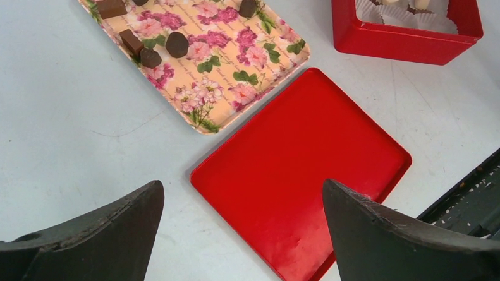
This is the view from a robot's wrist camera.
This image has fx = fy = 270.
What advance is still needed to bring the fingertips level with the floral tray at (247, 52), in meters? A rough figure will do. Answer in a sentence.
The fingertips would draw even with the floral tray at (247, 52) after a forward move of 0.29 m.
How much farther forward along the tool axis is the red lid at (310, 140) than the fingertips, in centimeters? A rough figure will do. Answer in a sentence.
Depth-wise, along the approach, the red lid at (310, 140) lies in front of the fingers by 17 cm.
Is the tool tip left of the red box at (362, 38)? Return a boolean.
true
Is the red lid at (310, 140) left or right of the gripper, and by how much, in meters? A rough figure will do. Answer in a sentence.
Laterally, the red lid at (310, 140) lies away from the gripper tips by 0.09 m to the right.
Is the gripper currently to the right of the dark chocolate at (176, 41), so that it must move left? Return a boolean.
true
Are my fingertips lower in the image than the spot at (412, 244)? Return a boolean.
False.
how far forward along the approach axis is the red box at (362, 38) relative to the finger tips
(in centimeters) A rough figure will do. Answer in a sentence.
Depth-wise, along the approach, the red box at (362, 38) lies in front of the fingers by 29 cm.
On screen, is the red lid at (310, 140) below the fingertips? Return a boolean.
False.
